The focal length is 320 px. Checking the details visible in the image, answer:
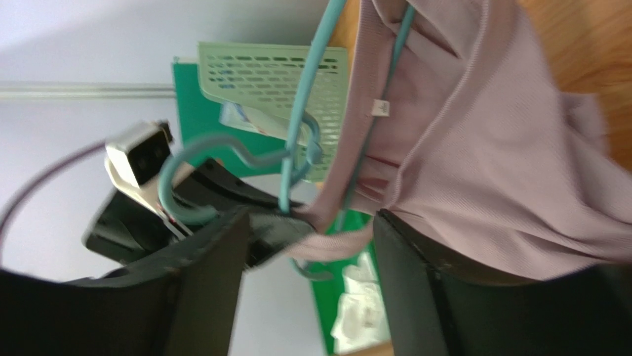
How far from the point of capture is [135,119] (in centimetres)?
84.6

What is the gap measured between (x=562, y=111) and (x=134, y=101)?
0.93m

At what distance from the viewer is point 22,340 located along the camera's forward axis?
3.9 centimetres

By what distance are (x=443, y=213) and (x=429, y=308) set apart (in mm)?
181

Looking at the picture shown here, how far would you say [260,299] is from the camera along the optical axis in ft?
2.79

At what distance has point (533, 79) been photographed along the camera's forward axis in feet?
0.65

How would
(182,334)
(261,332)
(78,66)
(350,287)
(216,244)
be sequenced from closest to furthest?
(182,334), (216,244), (350,287), (78,66), (261,332)

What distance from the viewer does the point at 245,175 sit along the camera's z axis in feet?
2.15

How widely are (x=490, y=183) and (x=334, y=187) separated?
0.11 meters

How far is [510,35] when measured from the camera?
197 millimetres

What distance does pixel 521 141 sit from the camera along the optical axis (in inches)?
8.09

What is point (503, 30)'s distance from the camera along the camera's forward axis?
0.638 feet

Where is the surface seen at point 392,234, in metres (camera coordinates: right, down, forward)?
(0.029, 0.021, 0.113)

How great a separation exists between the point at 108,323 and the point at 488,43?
0.744 feet

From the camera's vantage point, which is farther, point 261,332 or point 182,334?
point 261,332

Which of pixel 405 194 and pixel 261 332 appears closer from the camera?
pixel 405 194

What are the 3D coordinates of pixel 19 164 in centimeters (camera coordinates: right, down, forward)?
(-70.5, -3.0, 75.8)

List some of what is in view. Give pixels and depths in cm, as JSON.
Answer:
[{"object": "lilac strap", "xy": [338, 243], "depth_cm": 26.4}]
